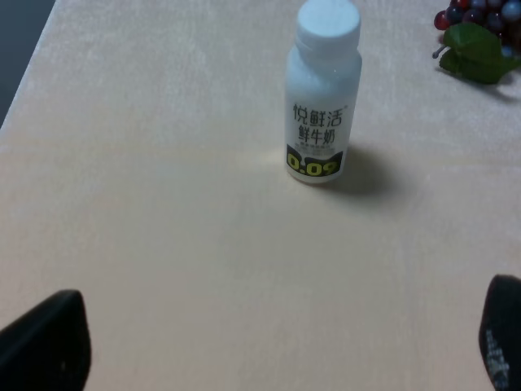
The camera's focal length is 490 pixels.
**Question:** In this wrist-cam shot, is the bottle right of the fingers?
**Answer:** Yes.

**Question:** How far should I advance the hand so its fingertips are level with the bottle? Give it in mm.
**Answer:** 223 millimetres.

